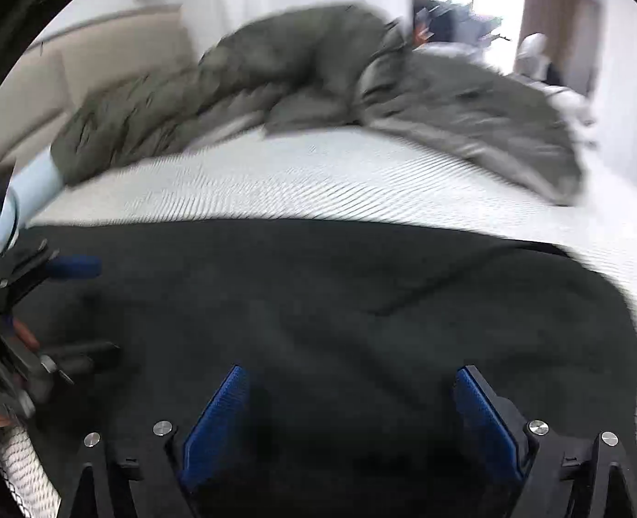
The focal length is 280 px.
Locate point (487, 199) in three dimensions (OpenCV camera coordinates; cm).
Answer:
(26.0, -10.0, 37.9)

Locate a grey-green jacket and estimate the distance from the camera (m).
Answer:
(315, 81), 0.621 m

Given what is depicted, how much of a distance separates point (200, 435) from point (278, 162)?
0.489 metres

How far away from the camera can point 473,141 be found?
0.446m

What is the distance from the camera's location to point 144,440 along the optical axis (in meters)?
0.065

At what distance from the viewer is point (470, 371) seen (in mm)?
107

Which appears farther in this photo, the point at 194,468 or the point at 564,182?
the point at 564,182

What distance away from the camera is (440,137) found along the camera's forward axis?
47.7 cm

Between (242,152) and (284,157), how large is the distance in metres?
0.120

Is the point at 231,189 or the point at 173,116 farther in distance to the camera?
the point at 173,116

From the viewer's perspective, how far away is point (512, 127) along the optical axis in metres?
0.481

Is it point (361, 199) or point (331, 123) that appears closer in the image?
point (361, 199)

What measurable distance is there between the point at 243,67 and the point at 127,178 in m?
0.433

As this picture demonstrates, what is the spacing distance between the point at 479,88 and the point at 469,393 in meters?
0.946

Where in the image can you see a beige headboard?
(84, 81)

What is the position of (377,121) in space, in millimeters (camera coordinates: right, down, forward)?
(121, -307, 563)

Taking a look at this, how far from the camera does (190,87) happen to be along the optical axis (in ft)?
2.019

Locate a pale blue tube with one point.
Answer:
[33, 183]

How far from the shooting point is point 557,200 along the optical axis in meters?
0.362

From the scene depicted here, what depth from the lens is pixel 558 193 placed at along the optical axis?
0.370 m
